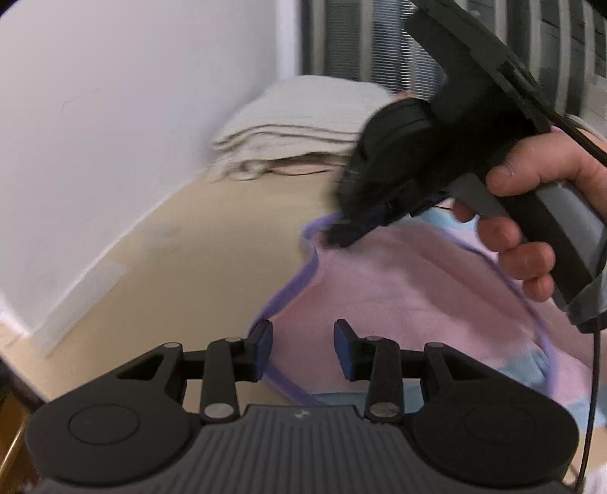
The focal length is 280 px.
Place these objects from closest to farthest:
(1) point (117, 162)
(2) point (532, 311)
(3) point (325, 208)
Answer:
1. (2) point (532, 311)
2. (1) point (117, 162)
3. (3) point (325, 208)

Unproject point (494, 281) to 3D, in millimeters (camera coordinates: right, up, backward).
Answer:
(158, -18, -196)

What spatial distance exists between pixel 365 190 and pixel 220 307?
13.4cm

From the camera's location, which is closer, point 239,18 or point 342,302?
point 342,302

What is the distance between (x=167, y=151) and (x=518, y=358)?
435 mm

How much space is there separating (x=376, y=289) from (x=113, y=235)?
273 millimetres

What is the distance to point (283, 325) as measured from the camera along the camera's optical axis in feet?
0.60

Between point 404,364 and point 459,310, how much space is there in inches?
4.80

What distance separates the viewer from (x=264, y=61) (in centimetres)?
60.9

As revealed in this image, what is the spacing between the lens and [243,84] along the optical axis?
516 millimetres

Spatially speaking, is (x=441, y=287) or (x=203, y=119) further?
(x=203, y=119)

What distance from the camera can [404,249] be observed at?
0.785ft

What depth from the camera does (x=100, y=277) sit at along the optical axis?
23.2 cm

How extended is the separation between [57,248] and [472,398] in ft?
0.98

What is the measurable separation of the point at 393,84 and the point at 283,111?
47.8 cm

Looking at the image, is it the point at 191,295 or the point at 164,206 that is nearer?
the point at 191,295

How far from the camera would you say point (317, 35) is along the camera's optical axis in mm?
589

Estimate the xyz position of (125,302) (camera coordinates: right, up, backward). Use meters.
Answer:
(-0.150, -0.037, -0.207)

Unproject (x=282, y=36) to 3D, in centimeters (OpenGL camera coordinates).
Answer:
(-5.9, 67.4, -67.0)

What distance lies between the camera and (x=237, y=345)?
0.341 feet

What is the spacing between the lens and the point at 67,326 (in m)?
0.18

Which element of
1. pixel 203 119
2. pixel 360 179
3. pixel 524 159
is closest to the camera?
pixel 524 159

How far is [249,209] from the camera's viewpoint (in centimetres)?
33.0
